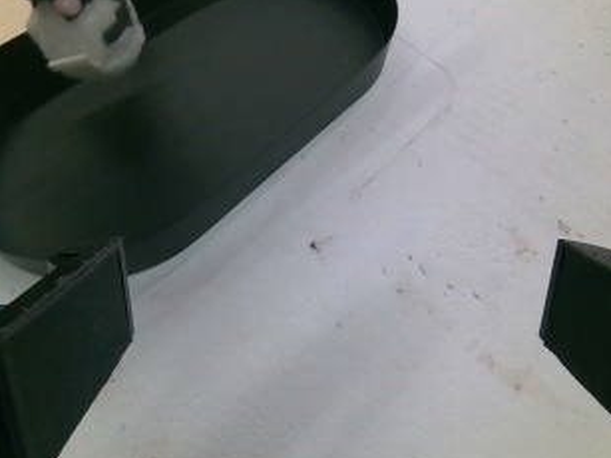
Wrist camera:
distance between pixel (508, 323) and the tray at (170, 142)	21.0 centimeters.
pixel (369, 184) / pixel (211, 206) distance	9.3 centimeters.
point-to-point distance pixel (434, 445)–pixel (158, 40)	28.7 centimeters.
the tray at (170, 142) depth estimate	25.1 centimeters.
